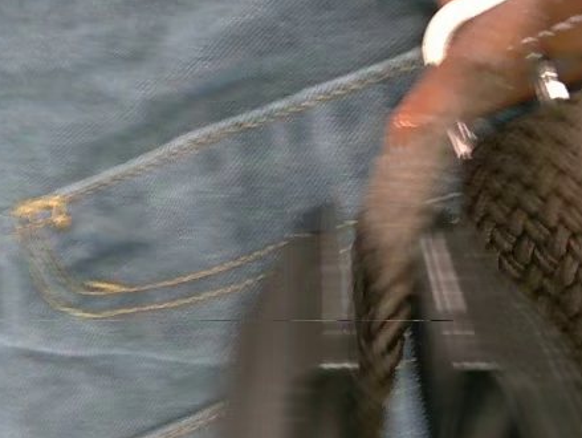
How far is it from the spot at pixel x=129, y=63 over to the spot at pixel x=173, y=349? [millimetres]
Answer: 78 mm.
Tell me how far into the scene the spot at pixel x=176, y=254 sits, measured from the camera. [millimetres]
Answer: 138 mm.
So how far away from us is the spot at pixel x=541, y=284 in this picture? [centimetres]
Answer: 8.0 cm.
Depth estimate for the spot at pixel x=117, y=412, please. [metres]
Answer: 0.144 m.
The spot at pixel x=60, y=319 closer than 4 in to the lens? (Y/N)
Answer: N.
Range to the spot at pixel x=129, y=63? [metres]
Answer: 0.142 m.
